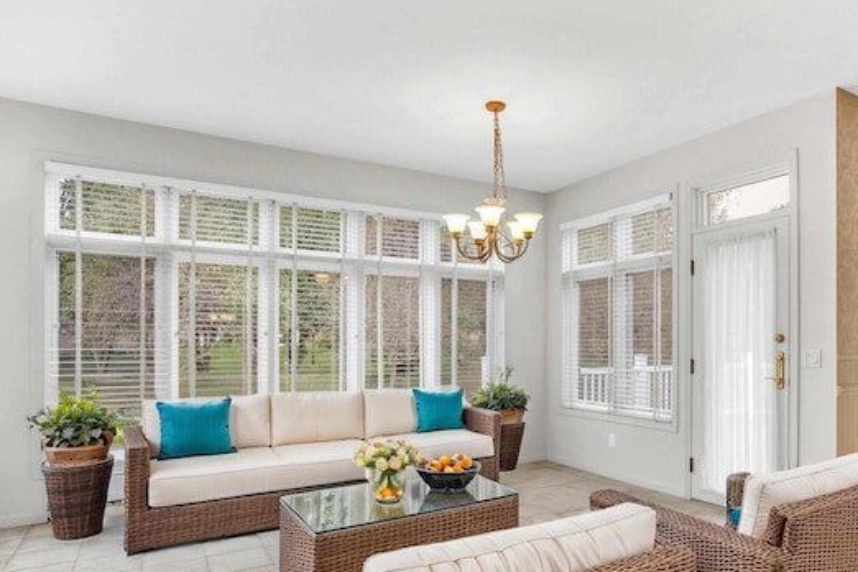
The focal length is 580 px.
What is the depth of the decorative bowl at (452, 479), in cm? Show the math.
Edge pixels: (419, 476), (479, 469)
True size: about 32.3 cm
Size in the image = sqrt((479 - 419)^2 + (476 - 469)^2) = 60 px
Depth = focal length * true size / size in the image = 580 * 32.3 / 60 = 312.2 cm
